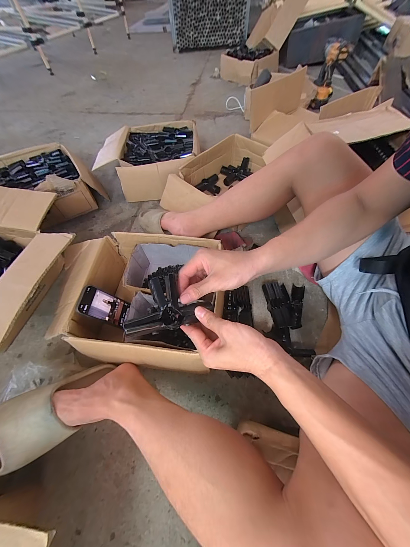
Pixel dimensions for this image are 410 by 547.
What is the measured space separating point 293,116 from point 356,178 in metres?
0.687

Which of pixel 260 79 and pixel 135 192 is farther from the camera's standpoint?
pixel 260 79

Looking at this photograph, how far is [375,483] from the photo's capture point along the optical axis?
0.185 meters

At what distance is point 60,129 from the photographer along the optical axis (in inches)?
50.58

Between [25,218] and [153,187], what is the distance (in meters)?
0.435

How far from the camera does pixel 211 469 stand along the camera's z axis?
264 millimetres

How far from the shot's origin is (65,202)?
29.70 inches

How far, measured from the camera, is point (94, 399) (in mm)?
371

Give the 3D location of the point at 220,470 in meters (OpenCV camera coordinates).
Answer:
(0.020, 0.254, 0.262)

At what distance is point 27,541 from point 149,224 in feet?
2.166

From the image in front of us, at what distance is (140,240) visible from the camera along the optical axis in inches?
23.12

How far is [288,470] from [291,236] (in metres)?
0.361

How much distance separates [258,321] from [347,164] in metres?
0.407

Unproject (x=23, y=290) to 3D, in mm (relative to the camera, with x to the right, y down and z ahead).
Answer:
(-407, 38, 455)

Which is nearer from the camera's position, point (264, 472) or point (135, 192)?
point (264, 472)

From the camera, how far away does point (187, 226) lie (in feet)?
1.996

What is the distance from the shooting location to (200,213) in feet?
1.947

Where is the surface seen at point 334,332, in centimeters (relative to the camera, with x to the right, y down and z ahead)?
(33.3, 15.3, 52.3)

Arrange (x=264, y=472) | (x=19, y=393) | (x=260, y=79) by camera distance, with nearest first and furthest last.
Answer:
(x=264, y=472) < (x=19, y=393) < (x=260, y=79)

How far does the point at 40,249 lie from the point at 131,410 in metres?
0.464

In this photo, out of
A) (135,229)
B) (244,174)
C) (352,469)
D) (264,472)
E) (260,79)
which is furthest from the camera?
(260,79)

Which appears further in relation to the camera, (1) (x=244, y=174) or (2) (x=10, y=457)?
(1) (x=244, y=174)

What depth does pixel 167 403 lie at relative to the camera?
0.374 m
